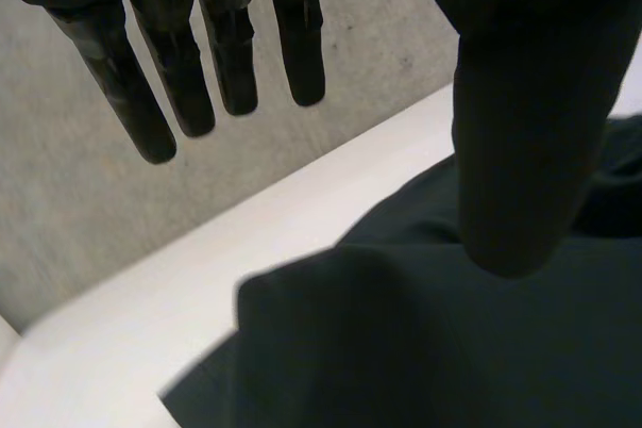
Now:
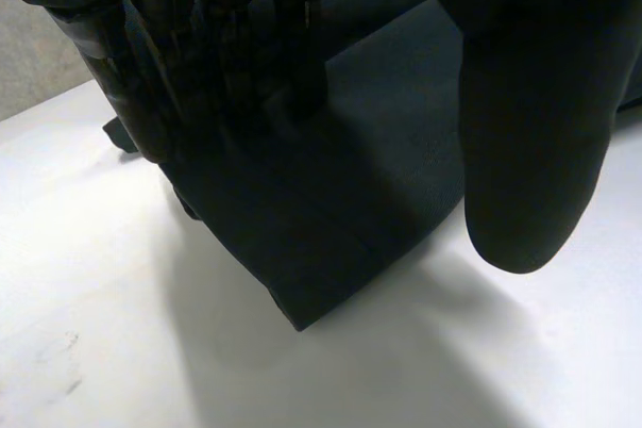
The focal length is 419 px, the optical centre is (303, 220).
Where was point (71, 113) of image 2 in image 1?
[182, 268]
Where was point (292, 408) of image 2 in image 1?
out of view
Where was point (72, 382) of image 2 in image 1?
out of view
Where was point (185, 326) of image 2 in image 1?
out of view
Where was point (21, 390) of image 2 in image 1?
out of view
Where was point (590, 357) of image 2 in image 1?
out of view
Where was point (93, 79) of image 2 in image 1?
[194, 229]
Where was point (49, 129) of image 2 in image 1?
[164, 286]
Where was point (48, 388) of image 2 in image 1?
out of view
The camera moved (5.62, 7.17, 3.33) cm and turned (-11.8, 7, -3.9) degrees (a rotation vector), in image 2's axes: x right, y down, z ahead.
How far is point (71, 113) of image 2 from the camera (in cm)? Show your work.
Same point in image 1: (182, 268)
Lens distortion: small
With the camera's turn undone = (182, 268) rotated by (11.8, -7, 3.9) degrees = (124, 171)
Shift in y = 171 - 113 = 58 px
Pixels from centre = 171 - 220 = -49 px
Depth = (focal length * move down - pixels from centre * move ahead) / shift = (419 * 7.17 - (-49) * 3.33) / 58 = (3004.23 - (-163.17)) / 58 = 3167.4 / 58 = 54.6 cm
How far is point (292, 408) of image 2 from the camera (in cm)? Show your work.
Same point in image 1: out of view, so can't triangulate
Depth ≈ 20.7 cm
